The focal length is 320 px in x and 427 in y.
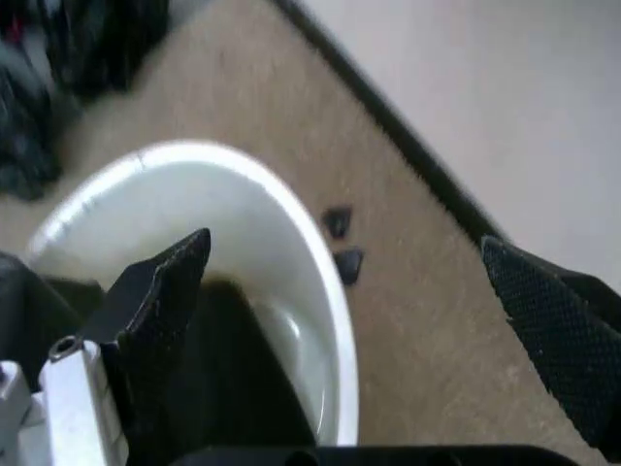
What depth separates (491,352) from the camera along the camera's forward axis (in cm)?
41.5

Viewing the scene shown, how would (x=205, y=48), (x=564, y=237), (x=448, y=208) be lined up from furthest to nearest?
(x=205, y=48), (x=448, y=208), (x=564, y=237)

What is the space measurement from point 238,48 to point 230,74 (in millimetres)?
49

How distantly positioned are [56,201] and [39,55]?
0.657ft

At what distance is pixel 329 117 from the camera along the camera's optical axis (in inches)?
21.97

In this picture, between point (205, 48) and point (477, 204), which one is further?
point (205, 48)

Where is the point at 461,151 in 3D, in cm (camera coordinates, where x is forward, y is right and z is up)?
(41.2, 19.9, 8.0)

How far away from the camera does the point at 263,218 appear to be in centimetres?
25.8

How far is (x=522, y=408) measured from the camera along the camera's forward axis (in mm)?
393

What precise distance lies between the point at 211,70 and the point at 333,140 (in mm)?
275

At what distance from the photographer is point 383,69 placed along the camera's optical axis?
1.524 feet

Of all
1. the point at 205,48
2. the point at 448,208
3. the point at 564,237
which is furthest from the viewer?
the point at 205,48

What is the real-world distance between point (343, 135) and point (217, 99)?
0.25m

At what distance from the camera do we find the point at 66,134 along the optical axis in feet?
2.00

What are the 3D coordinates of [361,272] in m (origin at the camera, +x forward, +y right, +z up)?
(0.477, 0.079, -0.044)

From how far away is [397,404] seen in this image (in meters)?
0.41

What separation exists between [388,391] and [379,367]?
0.083ft

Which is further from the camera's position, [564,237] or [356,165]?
[356,165]

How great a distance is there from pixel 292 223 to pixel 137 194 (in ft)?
0.43

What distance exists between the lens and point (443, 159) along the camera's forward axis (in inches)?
17.34

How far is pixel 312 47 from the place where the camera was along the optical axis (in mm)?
596

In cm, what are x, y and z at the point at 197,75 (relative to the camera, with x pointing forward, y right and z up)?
(62.1, -22.0, 23.4)
